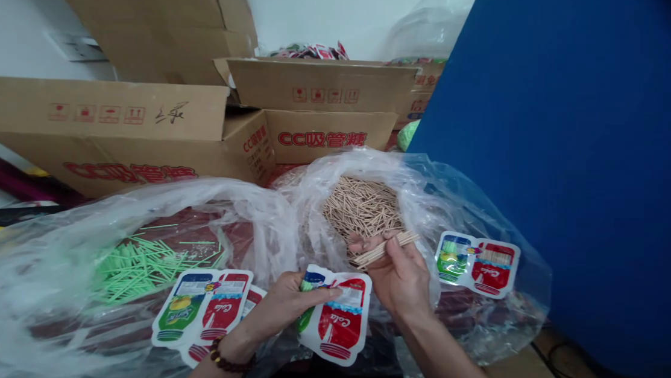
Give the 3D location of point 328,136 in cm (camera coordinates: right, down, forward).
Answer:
(-2.4, -23.3, 65.1)

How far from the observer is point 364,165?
0.47 metres

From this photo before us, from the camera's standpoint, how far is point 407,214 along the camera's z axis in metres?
0.43

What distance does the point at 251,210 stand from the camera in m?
0.37

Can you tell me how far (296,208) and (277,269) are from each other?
16.8cm

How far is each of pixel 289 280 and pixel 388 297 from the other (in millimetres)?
127

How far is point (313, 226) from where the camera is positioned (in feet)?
1.21

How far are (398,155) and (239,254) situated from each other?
0.46 m

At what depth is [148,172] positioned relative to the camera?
1.334 ft

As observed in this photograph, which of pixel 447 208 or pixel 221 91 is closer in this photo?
pixel 221 91

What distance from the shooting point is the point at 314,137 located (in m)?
0.65

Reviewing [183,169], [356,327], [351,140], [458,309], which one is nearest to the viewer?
[356,327]

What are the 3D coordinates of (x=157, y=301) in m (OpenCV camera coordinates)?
(-0.312, 0.263, 0.301)

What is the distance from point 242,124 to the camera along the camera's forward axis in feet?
1.40

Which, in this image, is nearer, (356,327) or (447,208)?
(356,327)

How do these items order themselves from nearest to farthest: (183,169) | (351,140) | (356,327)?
(356,327), (183,169), (351,140)

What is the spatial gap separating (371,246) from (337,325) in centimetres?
14.3

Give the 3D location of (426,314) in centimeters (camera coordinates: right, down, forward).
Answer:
(10.1, 18.7, 21.1)

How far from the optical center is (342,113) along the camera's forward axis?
589mm

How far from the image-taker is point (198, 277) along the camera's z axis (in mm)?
332

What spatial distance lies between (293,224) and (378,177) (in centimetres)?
24.5

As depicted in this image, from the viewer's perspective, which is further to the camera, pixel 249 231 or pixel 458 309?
pixel 249 231

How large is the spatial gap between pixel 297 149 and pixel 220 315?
61.6cm
